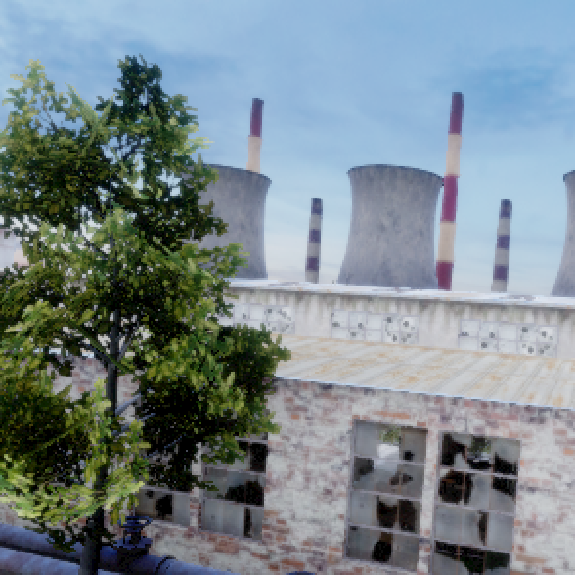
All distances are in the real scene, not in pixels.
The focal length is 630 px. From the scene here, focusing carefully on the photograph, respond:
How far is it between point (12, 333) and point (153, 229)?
97.6 inches

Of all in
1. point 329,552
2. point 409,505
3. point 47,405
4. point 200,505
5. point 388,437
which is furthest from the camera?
point 388,437

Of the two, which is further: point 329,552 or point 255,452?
point 255,452

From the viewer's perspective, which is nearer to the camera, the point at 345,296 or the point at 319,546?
the point at 319,546

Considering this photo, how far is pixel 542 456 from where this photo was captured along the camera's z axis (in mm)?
11353

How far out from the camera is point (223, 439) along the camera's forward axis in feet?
36.9

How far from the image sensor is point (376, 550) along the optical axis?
16113mm

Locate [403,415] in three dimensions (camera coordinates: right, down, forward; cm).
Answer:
(248, 276, 1284)

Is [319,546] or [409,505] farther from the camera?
[409,505]

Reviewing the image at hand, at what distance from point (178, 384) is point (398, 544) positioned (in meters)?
7.78

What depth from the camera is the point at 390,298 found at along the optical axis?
3658 cm

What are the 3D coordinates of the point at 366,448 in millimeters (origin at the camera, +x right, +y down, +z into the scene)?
(2154, 4393, 16358)

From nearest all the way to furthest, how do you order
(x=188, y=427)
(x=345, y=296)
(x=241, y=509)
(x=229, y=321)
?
1. (x=188, y=427)
2. (x=241, y=509)
3. (x=345, y=296)
4. (x=229, y=321)

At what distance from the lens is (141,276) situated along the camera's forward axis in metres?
10.0

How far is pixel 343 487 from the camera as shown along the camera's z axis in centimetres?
1338

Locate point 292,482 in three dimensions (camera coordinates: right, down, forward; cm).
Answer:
(16, 445, 1399)

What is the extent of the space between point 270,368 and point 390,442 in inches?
866

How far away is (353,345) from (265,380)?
513 cm

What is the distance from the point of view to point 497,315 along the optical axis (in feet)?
110

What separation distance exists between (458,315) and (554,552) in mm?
24113

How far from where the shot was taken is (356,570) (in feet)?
42.8

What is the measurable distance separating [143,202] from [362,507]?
10.2 meters

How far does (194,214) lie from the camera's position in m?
11.5
